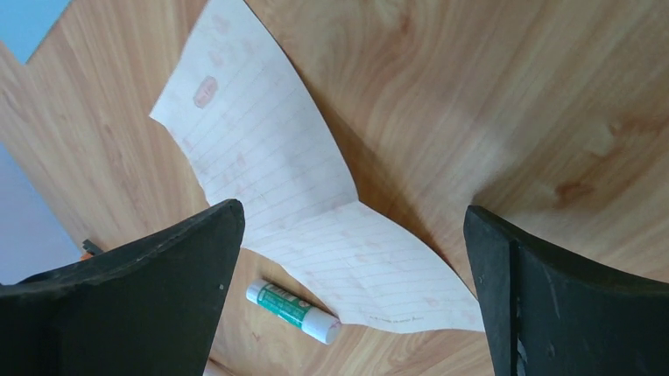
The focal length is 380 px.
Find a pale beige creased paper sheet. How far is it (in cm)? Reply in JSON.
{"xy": [235, 111], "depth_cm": 19.1}
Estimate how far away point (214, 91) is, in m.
0.192
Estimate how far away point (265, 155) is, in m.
0.192
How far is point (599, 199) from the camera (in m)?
0.119
